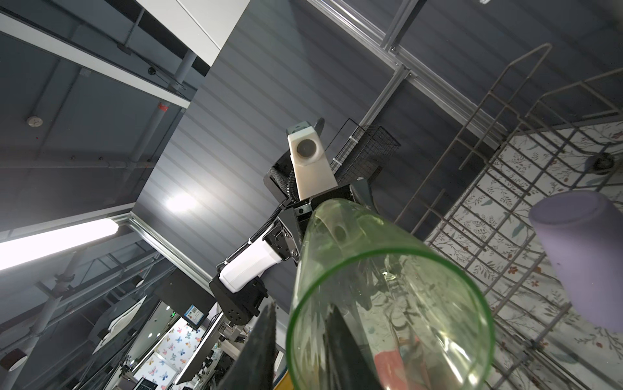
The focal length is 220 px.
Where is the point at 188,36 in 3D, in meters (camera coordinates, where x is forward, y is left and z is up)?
(1.898, 0.991, 1.258)

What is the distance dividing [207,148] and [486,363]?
87.8cm

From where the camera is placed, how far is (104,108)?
87.18 inches

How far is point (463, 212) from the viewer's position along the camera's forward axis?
0.630m

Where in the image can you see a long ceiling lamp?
(58, 243)

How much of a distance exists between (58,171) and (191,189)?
237.3 cm

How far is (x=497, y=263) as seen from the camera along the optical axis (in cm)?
45.1

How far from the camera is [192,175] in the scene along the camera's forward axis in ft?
2.745

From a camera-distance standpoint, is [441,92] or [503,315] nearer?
[503,315]

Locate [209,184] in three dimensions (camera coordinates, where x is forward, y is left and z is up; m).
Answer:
(0.835, 0.355, 0.024)

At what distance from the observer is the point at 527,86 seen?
1.701ft

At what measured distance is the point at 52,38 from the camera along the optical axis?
114.8 centimetres

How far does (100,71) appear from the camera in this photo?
1.453 meters

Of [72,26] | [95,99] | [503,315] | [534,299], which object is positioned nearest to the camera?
[534,299]

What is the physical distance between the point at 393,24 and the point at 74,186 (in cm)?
320.9

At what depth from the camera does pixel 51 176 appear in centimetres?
212.5

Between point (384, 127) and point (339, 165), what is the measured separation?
202mm

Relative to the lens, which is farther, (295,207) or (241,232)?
(241,232)
